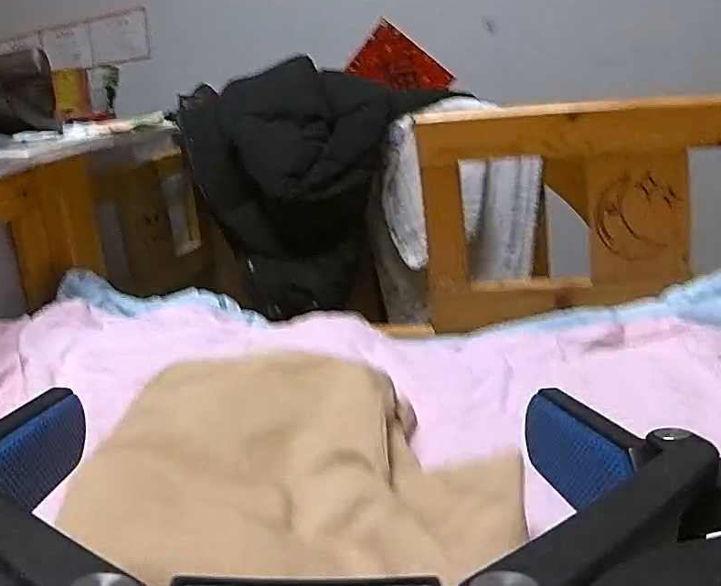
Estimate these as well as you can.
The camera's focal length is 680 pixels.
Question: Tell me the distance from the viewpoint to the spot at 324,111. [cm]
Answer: 110.3

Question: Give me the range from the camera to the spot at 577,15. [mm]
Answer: 2083

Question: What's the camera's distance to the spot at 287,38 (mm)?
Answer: 2385

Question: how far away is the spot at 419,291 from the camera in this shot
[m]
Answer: 1.244

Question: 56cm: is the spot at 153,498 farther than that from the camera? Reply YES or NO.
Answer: NO

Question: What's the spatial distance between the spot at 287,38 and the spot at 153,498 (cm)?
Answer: 225.8

